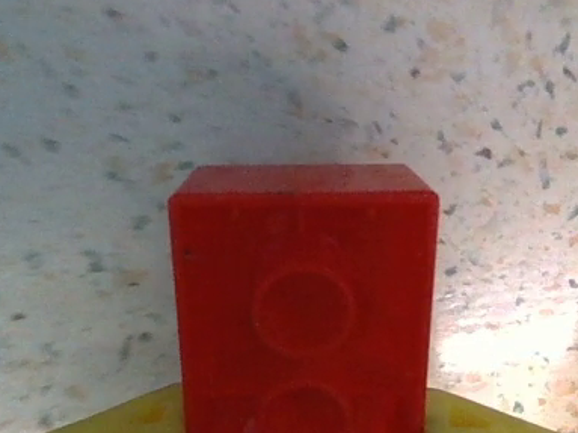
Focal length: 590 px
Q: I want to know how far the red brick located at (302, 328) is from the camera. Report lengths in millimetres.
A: 73 millimetres
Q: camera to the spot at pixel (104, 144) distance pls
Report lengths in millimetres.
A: 96 millimetres
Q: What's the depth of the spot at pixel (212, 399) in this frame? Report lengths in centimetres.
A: 7.6 centimetres
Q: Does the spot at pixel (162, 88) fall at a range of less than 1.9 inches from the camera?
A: No
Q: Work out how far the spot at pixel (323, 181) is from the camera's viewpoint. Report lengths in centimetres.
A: 7.8 centimetres
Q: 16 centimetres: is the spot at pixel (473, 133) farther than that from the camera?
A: No
